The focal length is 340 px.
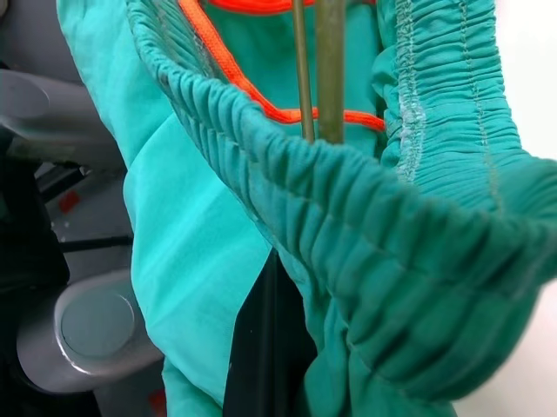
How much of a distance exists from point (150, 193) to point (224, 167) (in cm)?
7.0

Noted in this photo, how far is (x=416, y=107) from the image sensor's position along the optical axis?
0.115m

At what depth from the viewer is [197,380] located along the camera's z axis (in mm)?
101

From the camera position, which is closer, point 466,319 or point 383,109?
point 466,319

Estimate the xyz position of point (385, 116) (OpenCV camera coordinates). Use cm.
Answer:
(3.9, -3.2, 12.1)

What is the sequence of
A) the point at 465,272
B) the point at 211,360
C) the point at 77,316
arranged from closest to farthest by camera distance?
1. the point at 465,272
2. the point at 211,360
3. the point at 77,316

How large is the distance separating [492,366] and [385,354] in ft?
0.061

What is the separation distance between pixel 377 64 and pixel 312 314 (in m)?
0.102

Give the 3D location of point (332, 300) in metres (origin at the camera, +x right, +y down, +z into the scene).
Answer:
(0.011, 0.018, 0.066)

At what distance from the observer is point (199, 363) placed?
101mm

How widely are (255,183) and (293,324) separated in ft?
0.089

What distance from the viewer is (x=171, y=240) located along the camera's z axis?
12.0 cm

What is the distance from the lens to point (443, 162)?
0.343ft

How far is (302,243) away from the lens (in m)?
0.065

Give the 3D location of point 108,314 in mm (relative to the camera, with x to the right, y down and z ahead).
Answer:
(-141, 91, 288)

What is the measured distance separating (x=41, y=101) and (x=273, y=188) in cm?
37.2

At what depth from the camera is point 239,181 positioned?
0.066 meters

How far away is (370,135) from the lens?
129 mm

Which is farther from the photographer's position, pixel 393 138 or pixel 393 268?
pixel 393 138

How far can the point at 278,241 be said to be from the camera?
0.223ft

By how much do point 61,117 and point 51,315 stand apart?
19.9 cm

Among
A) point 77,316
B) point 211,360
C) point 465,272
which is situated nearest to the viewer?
point 465,272

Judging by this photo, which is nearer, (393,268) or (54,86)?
(393,268)
